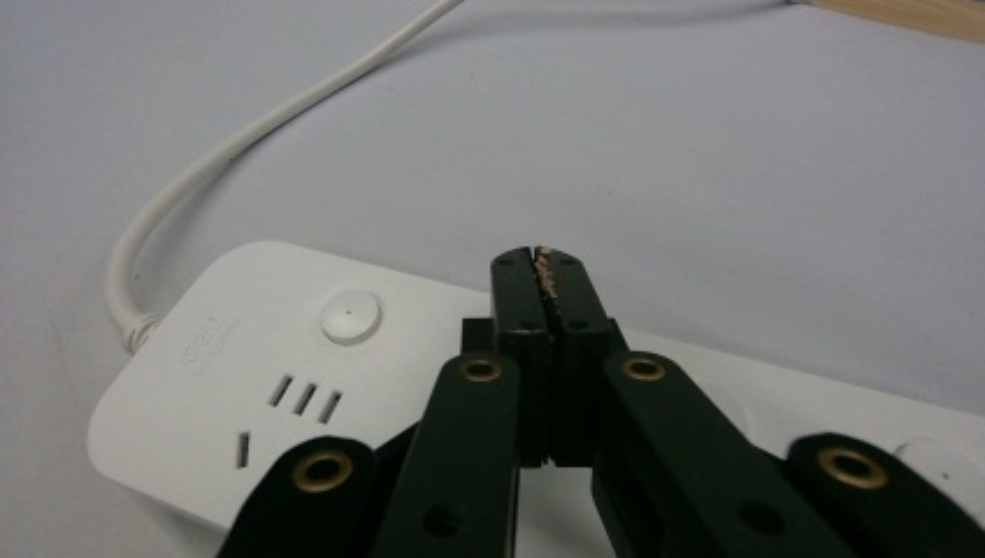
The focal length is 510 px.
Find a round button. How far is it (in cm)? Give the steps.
Position in the image: (354, 312)
Edges: (325, 326), (380, 308)
Apparent size = sqrt((380 - 325)**2 + (326 - 308)**2) = 58 px
Real size ~ 1.4 cm
Distance = focal length * real size / apparent size = 510 * 1.4 / 58 = 12.3 cm
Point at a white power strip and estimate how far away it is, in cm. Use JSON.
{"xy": [296, 354], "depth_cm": 11.9}
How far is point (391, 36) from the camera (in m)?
0.27
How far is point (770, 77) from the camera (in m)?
0.24
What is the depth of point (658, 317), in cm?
15.6
